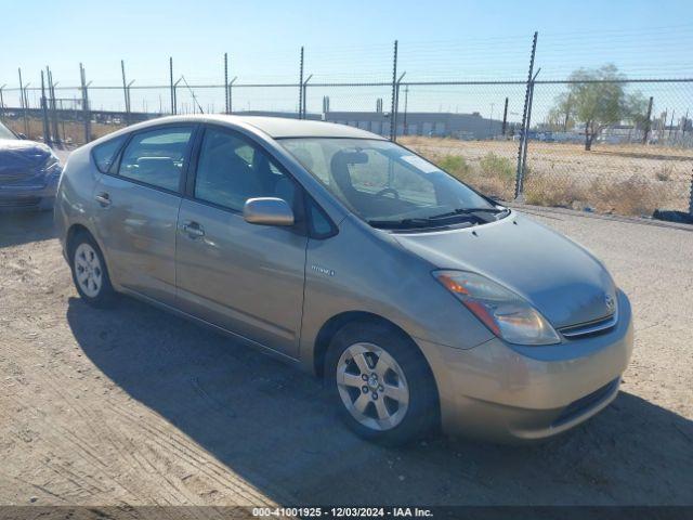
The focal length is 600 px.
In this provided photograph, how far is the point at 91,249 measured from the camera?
16.1 feet

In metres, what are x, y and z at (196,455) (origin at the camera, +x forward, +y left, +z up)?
(3.04, 0.75, -0.98)

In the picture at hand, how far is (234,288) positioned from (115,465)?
1191 mm

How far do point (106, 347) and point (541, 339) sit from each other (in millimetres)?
3050

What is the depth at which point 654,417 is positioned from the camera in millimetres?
3525

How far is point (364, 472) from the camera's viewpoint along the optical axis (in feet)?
9.53

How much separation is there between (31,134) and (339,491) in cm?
3034

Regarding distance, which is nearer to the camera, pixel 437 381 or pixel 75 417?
pixel 437 381

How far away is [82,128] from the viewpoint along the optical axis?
2838cm

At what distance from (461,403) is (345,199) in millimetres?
1320

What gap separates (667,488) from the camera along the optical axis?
114 inches

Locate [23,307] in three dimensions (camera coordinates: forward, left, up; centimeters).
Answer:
(514, 275, -40)

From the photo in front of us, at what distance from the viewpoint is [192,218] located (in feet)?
12.8

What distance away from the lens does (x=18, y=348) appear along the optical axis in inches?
169

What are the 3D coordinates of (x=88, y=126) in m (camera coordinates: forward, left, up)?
(21.30, 9.11, 4.72)

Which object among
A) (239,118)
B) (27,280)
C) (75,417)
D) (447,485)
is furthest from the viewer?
(27,280)

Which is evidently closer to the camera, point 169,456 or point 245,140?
point 169,456

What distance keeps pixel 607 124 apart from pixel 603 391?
37.6 metres

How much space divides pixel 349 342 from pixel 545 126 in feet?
49.8

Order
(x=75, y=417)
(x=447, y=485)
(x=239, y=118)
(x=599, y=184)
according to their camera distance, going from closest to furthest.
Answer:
(x=447, y=485) < (x=75, y=417) < (x=239, y=118) < (x=599, y=184)

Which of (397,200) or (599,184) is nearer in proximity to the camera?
(397,200)

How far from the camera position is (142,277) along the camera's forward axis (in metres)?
4.41

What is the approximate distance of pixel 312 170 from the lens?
3.56 metres
